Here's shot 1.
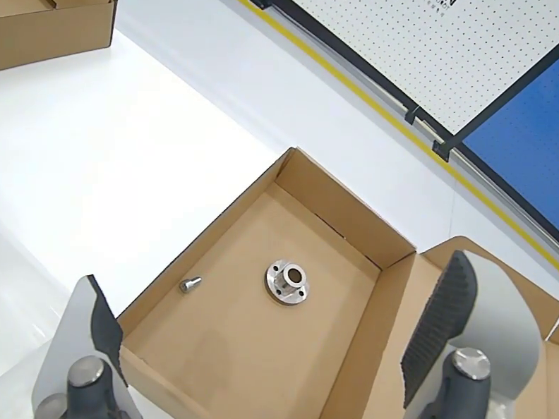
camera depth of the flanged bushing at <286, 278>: 0.372 m
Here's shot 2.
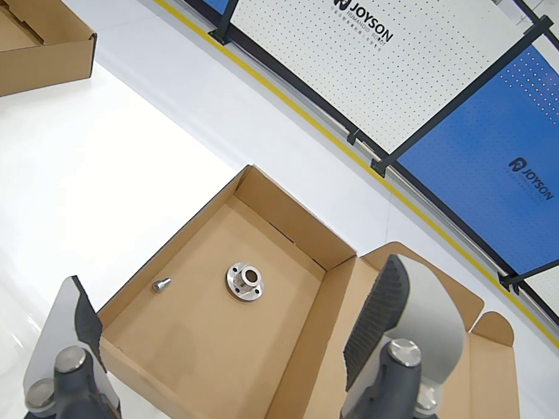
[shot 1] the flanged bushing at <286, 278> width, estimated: 0.046 m
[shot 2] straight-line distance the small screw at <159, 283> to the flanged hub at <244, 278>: 0.103 m
